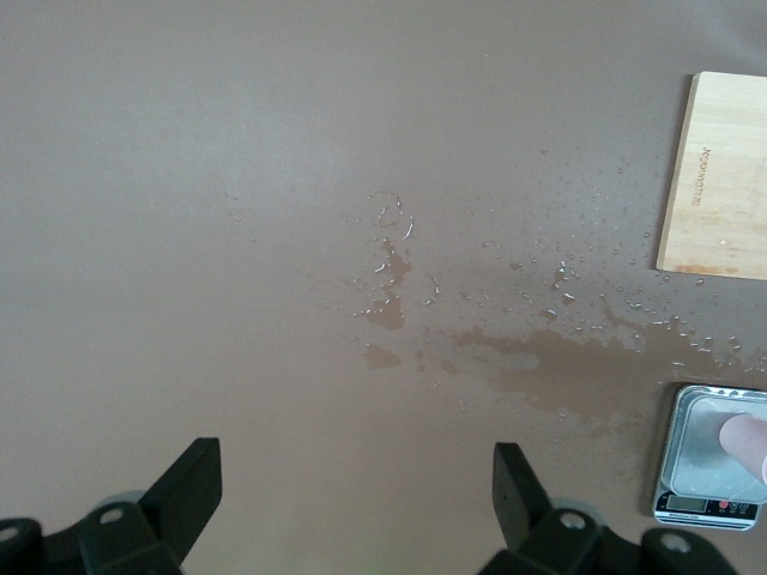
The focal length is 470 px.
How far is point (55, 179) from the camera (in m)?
0.583
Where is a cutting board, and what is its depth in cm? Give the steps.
Location: (714, 227)
Opposite edges: (711, 275), (726, 74)
Size in pixels = √((726 - 711)² + (275 - 74)²) = 202 px
Real size ≈ 24.1 cm
Distance = focal length × real size / size in pixels = 470 × 24.1 / 202 = 56.1 cm
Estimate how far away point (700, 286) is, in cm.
60.4
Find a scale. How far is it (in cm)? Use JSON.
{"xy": [704, 490], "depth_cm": 61.3}
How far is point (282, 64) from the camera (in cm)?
55.9
